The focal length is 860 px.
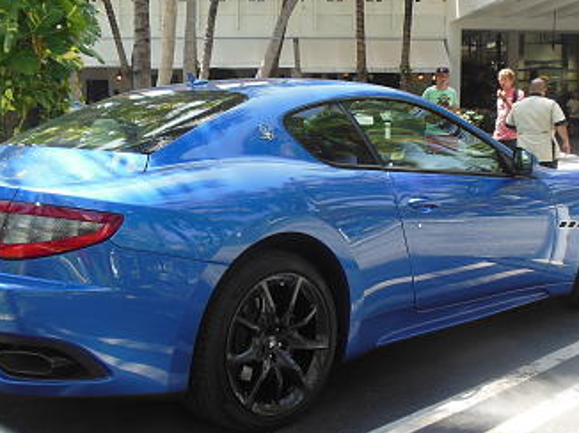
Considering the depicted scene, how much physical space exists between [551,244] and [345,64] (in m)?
22.3

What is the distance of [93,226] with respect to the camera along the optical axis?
3.09m

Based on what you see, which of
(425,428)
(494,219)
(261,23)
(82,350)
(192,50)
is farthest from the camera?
(261,23)

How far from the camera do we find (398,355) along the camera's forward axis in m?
4.70

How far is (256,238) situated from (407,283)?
3.22 ft

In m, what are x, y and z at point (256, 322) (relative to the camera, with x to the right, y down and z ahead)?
(-0.13, 0.43, 3.48)

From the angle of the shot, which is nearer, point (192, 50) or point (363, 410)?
point (363, 410)

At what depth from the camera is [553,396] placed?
13.3 ft

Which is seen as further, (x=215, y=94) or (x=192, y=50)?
(x=192, y=50)

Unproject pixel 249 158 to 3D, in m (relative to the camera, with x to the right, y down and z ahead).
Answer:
(-0.17, -0.25, 3.66)

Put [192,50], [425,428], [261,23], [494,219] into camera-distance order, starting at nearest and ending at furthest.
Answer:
1. [425,428]
2. [494,219]
3. [192,50]
4. [261,23]

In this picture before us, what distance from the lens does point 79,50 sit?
720cm

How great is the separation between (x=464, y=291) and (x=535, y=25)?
2570 centimetres

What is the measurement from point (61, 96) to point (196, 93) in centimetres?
344

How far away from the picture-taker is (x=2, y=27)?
22.0 ft

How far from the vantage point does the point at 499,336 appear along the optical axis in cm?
504

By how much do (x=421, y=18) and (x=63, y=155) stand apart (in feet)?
81.7

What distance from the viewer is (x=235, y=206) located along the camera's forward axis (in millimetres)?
3365

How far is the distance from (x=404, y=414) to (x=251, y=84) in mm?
1789

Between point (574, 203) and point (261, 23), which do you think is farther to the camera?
point (261, 23)

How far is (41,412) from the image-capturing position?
12.6 ft

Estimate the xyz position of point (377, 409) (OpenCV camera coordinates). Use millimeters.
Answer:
(406, 888, 3925)

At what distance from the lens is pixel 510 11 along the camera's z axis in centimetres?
2583
